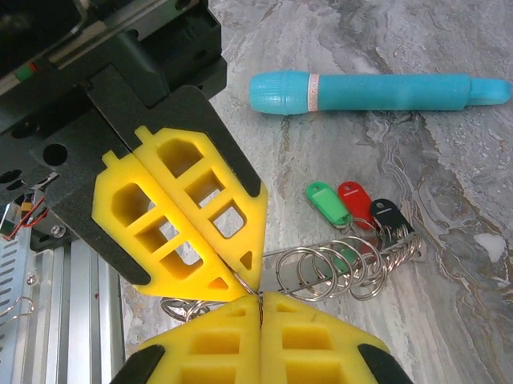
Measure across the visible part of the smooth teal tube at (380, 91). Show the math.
Real size: about 3.3 cm
Edge pixels: (380, 74), (380, 110)
Size in pixels = 110 - 74 = 36 px
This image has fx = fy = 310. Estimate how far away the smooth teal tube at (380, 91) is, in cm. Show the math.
Depth = focal length * real size / size in pixels = 310 * 3.3 / 36 = 28.4 cm
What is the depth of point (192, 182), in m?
0.092
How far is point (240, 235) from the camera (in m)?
0.099
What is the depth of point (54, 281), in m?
0.298
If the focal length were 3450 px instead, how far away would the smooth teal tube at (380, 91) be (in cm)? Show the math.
Depth = focal length * real size / size in pixels = 3450 * 3.3 / 36 = 316.2 cm
